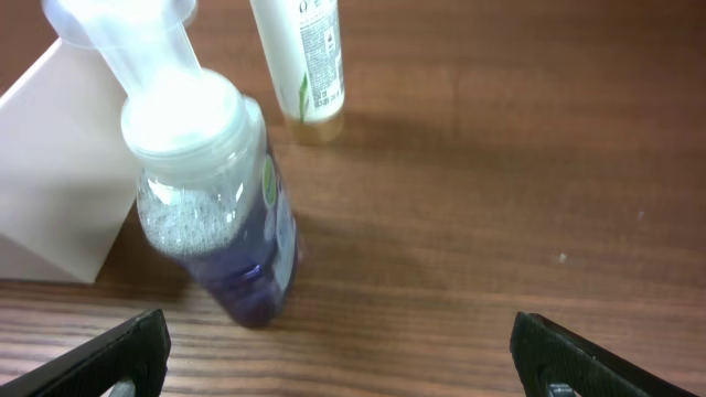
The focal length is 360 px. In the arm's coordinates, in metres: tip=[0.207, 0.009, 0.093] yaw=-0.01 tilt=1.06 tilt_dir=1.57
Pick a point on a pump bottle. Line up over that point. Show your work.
Pump bottle: at (215, 199)
Where the gripper would land: (353, 389)
Gap right in the image ≈ -0.048 m
Gap up in the image ≈ 0.048 m
Image right, in the arm's axes = (cos(yaw), sin(yaw)) = (cos(-0.01), sin(-0.01)) = (1.000, -0.010)
Image up, in the arm's axes = (-sin(yaw), cos(yaw)) = (0.010, 1.000)
Move = gap right × image right + gap up × image up = -0.048 × (1.000, -0.010) + 0.048 × (0.010, 1.000) = (-0.048, 0.048) m
Goal = tip + move = (0.207, 0.009) + (-0.048, 0.048) = (0.159, 0.057) m
Distance to move = √((-0.048)² + 0.048²) = 0.068 m
Lined up before the move (within 0.02 m)? 0.068 ≥ 0.02, so no
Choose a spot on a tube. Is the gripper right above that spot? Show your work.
Tube: at (300, 61)
Where the gripper would land: (353, 389)
Gap right in the image ≈ -0.032 m
Gap up in the image ≈ 0.170 m
Image right, in the arm's axes = (cos(yaw), sin(yaw)) = (cos(-0.01), sin(-0.01)) = (1.000, -0.010)
Image up, in the arm's axes = (-sin(yaw), cos(yaw)) = (0.010, 1.000)
Move = gap right × image right + gap up × image up = -0.032 × (1.000, -0.010) + 0.170 × (0.010, 1.000) = (-0.030, 0.170) m
Goal = tip + move = (0.207, 0.009) + (-0.030, 0.170) = (0.177, 0.179) m
Distance to move = √((-0.030)² + 0.170²) = 0.173 m
Lined up (within 0.02 m)? 0.173 ≥ 0.02, so no
